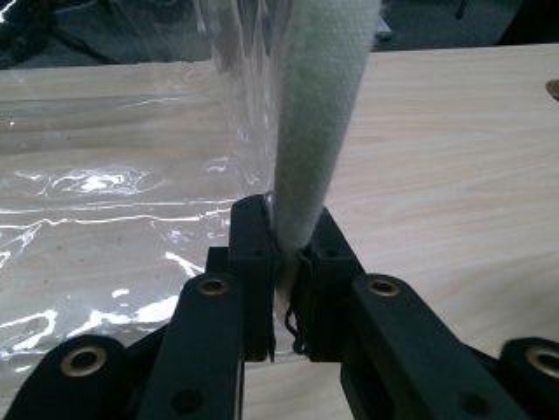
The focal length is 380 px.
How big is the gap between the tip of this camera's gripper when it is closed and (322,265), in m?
0.034

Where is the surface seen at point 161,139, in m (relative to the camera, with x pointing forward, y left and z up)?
(0.255, 0.082, 0.049)

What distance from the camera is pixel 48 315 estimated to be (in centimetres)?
17.0

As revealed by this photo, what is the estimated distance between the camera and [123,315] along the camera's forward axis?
17.7 centimetres

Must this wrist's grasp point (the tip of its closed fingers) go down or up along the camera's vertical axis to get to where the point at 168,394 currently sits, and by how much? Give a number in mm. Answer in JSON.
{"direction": "down", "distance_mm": 18}

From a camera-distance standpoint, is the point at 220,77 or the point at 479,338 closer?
the point at 479,338

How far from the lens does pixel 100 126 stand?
0.831 ft

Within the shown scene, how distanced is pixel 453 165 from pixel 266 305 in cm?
24.4

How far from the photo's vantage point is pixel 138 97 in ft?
0.917

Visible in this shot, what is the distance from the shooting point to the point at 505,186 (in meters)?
0.277

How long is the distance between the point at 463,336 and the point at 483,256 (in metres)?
0.057

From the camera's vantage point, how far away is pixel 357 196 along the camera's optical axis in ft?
0.823

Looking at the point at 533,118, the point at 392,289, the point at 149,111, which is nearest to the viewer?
the point at 392,289

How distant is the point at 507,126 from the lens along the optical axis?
12.62 inches

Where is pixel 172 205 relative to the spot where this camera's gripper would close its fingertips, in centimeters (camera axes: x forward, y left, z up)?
(10.9, 6.4, 0.9)

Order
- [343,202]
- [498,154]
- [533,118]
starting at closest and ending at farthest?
[343,202] < [498,154] < [533,118]

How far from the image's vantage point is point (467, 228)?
248 mm

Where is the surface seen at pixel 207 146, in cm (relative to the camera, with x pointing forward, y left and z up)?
(25.8, 5.0, 4.4)

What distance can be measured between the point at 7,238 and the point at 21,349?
64 mm

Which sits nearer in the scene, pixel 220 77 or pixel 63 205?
pixel 63 205

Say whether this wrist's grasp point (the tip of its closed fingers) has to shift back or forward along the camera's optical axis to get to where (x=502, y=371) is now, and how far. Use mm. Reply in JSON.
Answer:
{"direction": "back", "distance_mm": 51}

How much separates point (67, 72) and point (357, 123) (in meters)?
0.232

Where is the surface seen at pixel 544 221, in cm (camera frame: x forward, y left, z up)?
(26.0, -17.0, -0.7)

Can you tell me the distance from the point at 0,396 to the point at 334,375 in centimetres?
14.5

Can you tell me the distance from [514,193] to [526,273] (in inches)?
2.59

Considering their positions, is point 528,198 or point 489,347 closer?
point 489,347

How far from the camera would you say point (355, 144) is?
0.282 m
